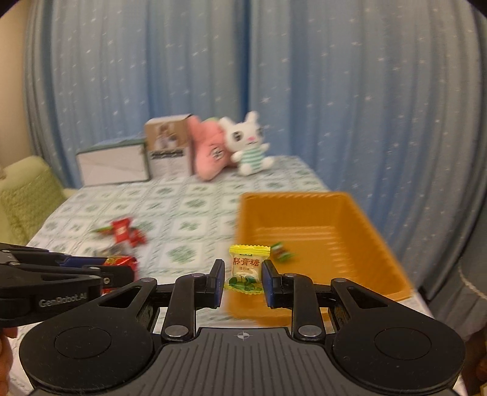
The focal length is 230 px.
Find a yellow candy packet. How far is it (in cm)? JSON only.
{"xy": [247, 268], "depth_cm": 13.5}
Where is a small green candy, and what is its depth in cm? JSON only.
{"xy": [282, 251], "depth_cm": 35.3}
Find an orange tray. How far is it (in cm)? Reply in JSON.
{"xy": [374, 244], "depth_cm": 28.4}
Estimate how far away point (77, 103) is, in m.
0.939
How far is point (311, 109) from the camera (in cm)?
79.7
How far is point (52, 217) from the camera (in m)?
0.488
